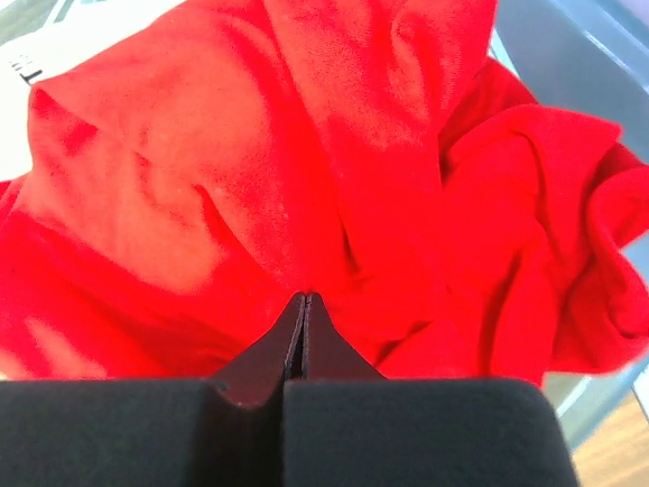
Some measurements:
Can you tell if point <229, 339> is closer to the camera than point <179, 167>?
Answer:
No.
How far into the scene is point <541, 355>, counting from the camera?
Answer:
18.6 cm.
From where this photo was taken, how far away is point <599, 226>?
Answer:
16.6 cm.
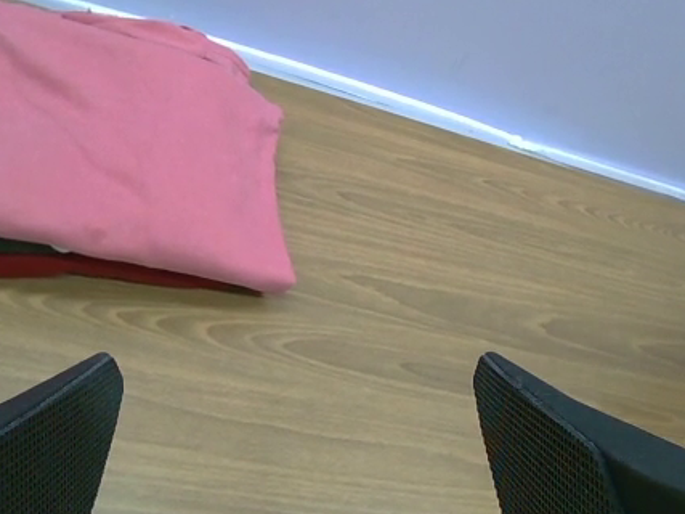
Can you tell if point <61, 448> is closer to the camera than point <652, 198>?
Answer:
Yes.
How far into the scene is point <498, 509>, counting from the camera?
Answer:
44.4 cm.
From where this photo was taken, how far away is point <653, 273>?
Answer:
67.2 cm.
